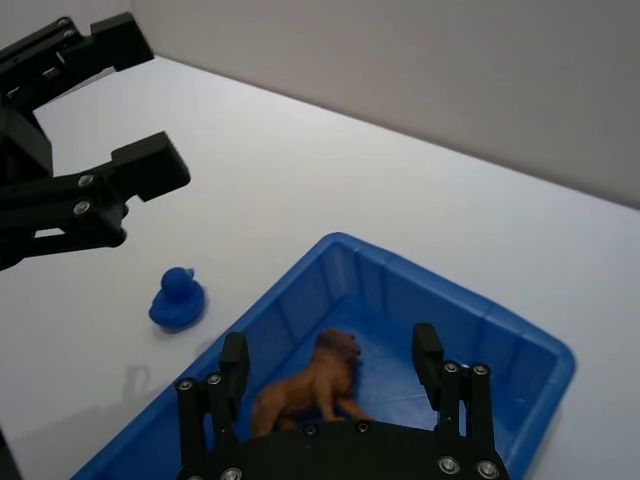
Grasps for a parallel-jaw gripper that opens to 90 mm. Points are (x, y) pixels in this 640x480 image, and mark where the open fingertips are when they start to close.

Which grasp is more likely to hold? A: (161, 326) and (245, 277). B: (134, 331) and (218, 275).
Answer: B

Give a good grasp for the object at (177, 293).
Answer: [[147, 308], [211, 296]]

